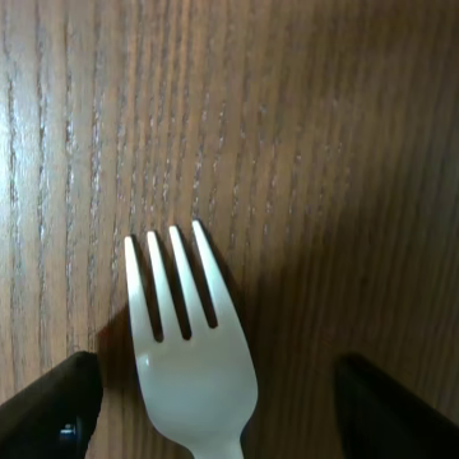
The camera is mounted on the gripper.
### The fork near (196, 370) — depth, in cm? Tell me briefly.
The camera is 9.9 cm from the fork near (196, 370).

